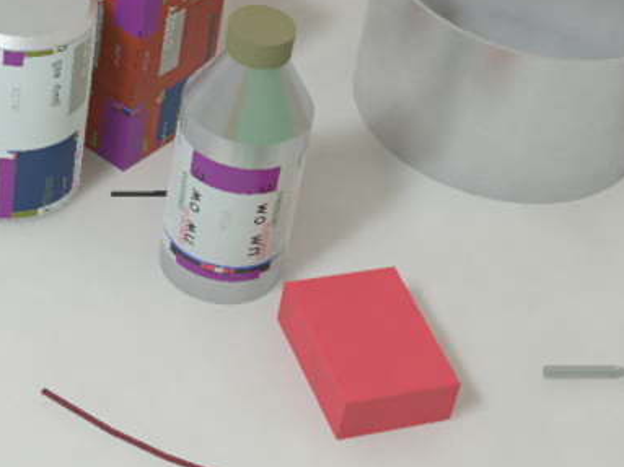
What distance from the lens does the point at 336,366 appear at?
2.832ft

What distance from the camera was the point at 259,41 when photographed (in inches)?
32.99

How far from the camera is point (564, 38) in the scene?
112.2cm

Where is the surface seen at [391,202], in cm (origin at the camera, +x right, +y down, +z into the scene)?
(4.1, -1.6, 99.4)

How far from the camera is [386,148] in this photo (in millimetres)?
1027

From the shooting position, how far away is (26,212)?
932 millimetres

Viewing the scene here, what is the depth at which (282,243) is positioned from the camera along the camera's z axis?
912 mm

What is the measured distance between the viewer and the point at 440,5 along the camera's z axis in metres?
1.11

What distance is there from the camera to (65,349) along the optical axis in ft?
2.89

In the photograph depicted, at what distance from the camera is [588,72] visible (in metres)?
0.95
